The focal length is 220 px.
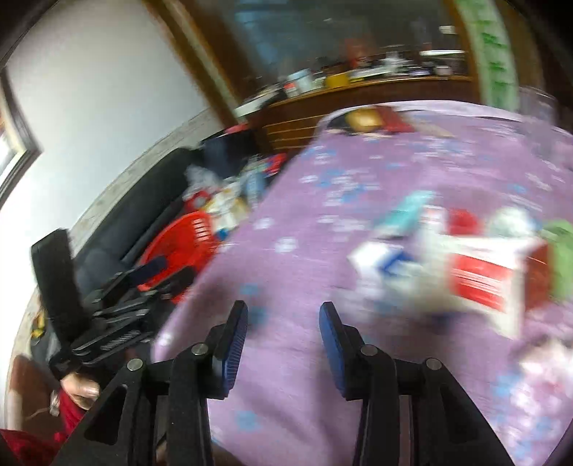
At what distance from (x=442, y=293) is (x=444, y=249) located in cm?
3.8

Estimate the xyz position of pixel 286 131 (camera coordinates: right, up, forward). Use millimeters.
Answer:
(1, 552, 1129)

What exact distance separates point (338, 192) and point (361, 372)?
13.04 inches

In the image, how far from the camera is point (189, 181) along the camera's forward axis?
4.077 ft

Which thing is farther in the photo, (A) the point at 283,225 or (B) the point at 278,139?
(B) the point at 278,139

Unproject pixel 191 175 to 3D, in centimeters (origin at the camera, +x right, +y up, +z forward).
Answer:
(-53.6, 33.3, 115.6)

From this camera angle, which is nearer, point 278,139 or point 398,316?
point 398,316

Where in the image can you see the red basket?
[178, 245]

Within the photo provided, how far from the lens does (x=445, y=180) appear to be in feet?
0.904

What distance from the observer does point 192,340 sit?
0.856 ft

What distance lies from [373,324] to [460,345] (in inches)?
3.62

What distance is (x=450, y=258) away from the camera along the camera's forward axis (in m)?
0.150

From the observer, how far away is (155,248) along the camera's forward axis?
1.528 ft

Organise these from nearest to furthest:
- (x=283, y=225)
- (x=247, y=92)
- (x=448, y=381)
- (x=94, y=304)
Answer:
(x=448, y=381), (x=94, y=304), (x=283, y=225), (x=247, y=92)

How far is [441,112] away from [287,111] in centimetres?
75.4

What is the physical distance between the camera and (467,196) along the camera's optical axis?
0.240 m

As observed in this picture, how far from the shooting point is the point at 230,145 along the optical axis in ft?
3.808

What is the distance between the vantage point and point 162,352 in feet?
0.855
